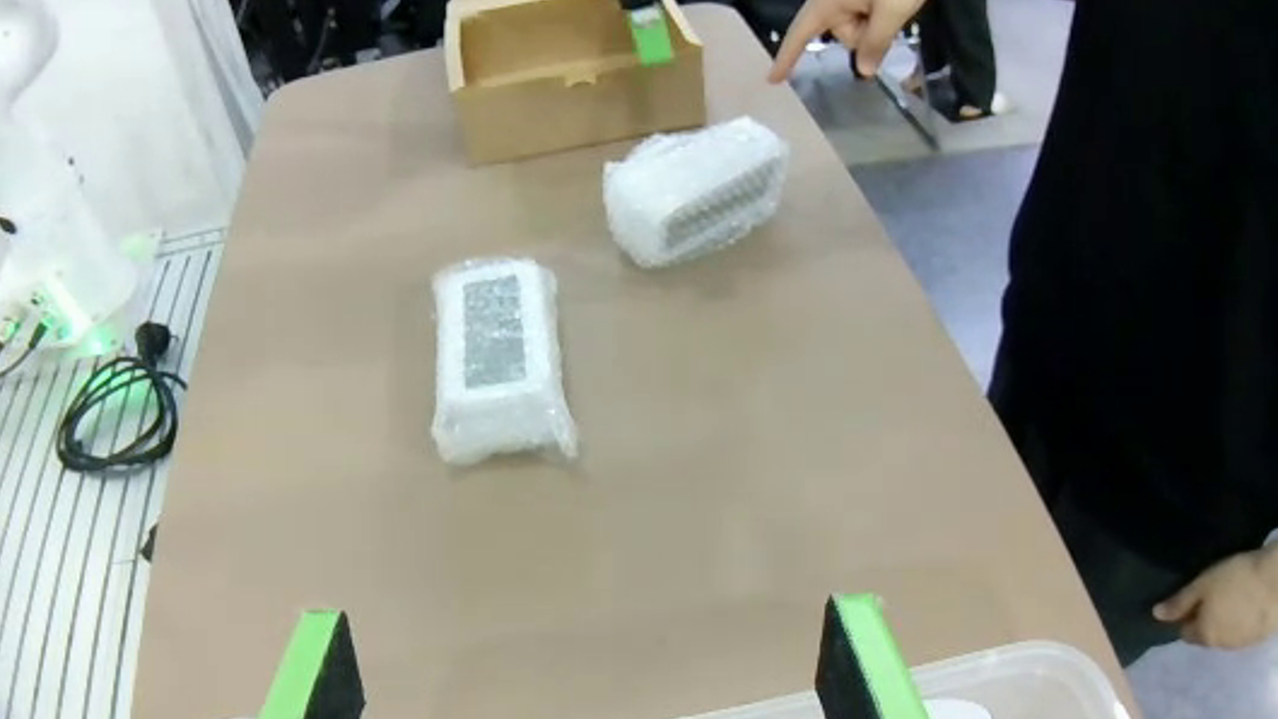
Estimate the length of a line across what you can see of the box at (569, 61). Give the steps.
True span: about 23.8 cm
Opposite edges: (448, 82), (698, 40)
Span in the image = sqrt((698 - 448)^2 + (82 - 40)^2) = 254 px
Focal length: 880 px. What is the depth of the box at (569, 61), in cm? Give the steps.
Depth = focal length * true span / span in the image = 880 * 23.8 / 254 = 82.5 cm
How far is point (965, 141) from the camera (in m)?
2.346
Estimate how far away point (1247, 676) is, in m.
1.164
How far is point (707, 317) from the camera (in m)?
0.660
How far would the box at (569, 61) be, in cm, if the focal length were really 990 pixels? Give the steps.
Depth = focal length * true span / span in the image = 990 * 23.8 / 254 = 92.8 cm
